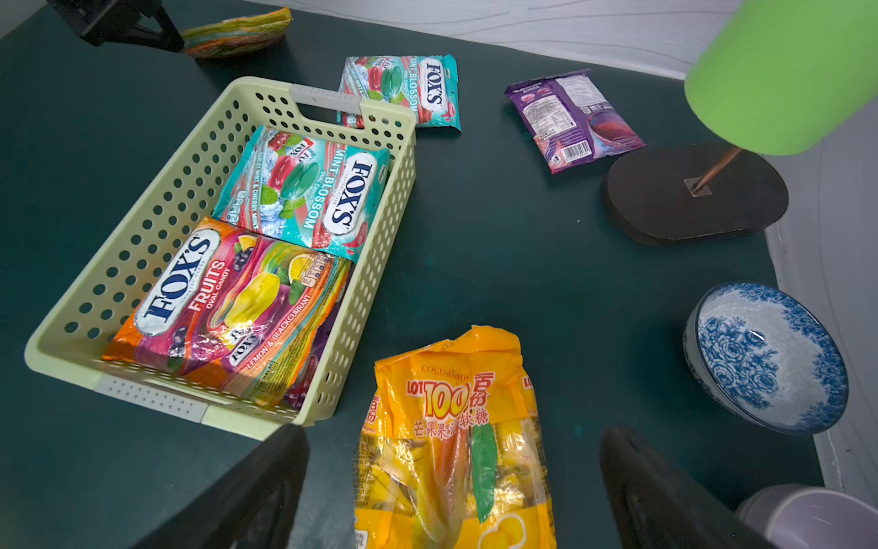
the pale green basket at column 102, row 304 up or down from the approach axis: Down.
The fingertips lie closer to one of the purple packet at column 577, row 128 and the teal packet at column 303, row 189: the teal packet.
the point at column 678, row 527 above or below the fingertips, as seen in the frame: Below.
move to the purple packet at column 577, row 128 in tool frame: 0.171 m right, 0.060 m up, 0.389 m forward.
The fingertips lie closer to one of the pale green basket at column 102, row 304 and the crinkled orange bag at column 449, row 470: the crinkled orange bag.
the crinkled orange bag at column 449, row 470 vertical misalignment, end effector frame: 0.137 m down.
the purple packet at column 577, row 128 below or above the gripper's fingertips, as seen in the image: Above.
